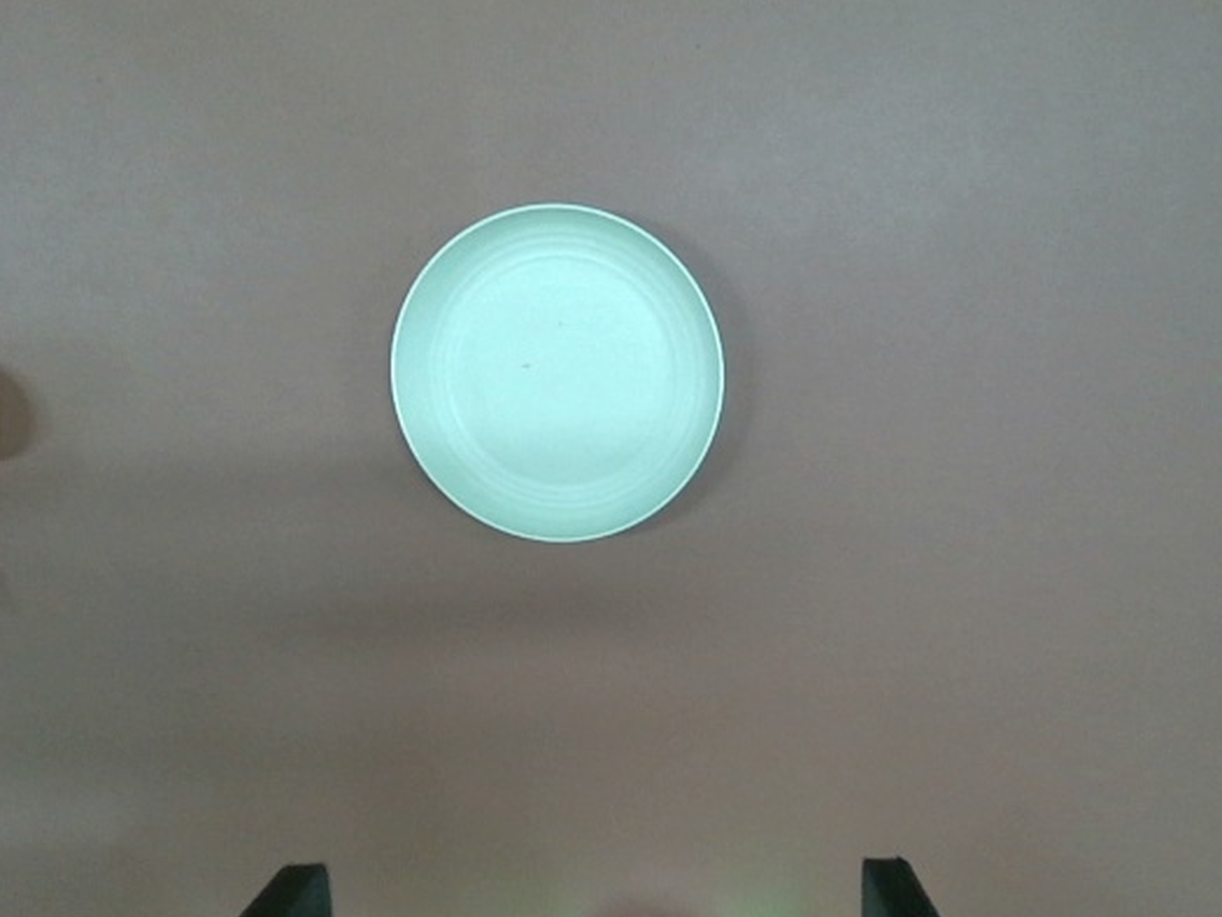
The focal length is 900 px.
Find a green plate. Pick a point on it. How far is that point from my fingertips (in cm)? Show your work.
Where the fingertips would meet: pixel (597, 876), depth ≈ 16.4 cm
Green plate: pixel (555, 340), depth ≈ 61.7 cm
Forward = object depth - fingertip depth = 61.7 - 16.4 = 45.3 cm
Right of the fingertips ≈ -5.9 cm
Down from the fingertips ≈ -20.2 cm
Distance = sqrt(forward^2 + right^2 + down^2) = sqrt(45.3^2 + (-5.9)^2 + (-20.2)^2) = 49.9 cm
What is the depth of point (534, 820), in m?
0.725
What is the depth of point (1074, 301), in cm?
60.1
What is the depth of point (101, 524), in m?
0.670
